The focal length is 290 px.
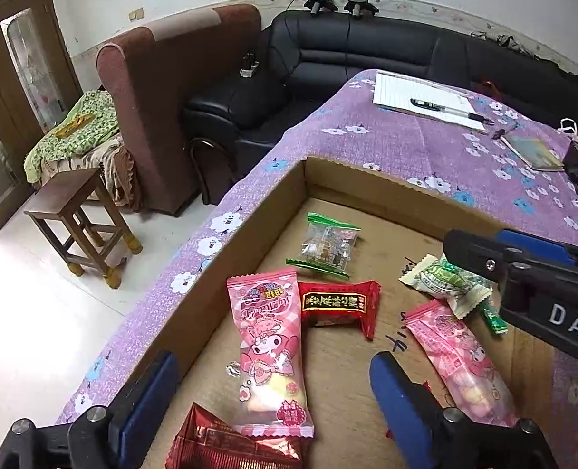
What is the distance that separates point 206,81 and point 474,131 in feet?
3.870

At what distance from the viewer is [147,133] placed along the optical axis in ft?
3.371

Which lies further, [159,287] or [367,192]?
[367,192]

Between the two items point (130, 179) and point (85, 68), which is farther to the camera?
point (85, 68)

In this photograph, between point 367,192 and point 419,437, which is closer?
point 419,437

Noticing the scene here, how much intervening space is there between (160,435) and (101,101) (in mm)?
2417

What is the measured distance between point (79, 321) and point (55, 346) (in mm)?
178

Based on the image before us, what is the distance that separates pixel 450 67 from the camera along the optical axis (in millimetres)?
1000

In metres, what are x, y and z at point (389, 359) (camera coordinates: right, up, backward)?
(0.039, -0.047, -0.100)

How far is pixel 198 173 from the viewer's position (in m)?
1.330

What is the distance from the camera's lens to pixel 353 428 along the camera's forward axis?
121mm

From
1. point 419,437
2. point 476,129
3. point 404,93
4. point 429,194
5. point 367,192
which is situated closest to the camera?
point 419,437

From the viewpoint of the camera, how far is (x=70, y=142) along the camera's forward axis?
1345 millimetres

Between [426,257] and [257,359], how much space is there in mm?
137

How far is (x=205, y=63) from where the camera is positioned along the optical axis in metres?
1.125

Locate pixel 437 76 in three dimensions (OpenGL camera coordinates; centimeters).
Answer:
(66.0, 72.7, -104.5)

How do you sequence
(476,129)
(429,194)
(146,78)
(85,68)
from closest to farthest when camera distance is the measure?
(429,194)
(476,129)
(146,78)
(85,68)

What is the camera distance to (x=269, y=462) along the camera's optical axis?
3.64 inches

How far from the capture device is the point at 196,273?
192 mm

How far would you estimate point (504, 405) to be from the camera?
0.342ft

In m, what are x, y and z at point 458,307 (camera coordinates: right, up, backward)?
(0.100, -0.040, -0.147)

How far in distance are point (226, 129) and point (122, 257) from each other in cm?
76.4

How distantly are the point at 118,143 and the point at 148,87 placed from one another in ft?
1.419
